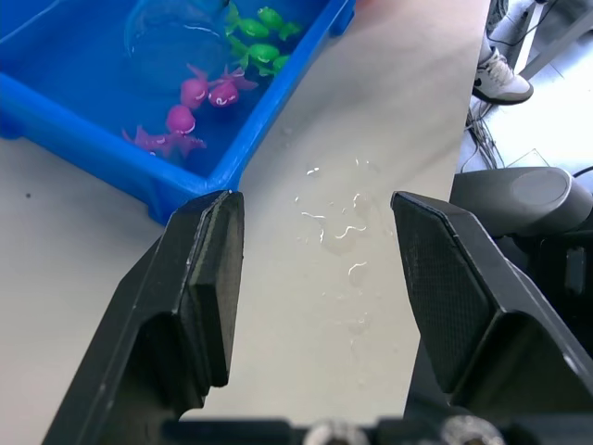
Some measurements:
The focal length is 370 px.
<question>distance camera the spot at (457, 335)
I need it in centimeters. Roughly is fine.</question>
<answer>6 centimeters</answer>
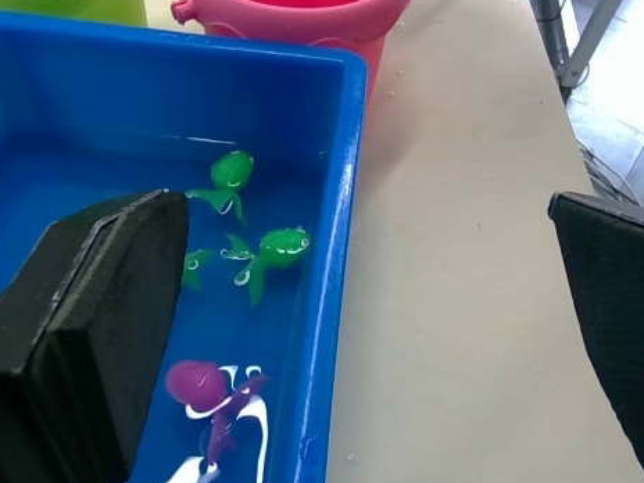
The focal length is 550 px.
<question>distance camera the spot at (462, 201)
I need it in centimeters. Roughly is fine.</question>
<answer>30 centimeters</answer>
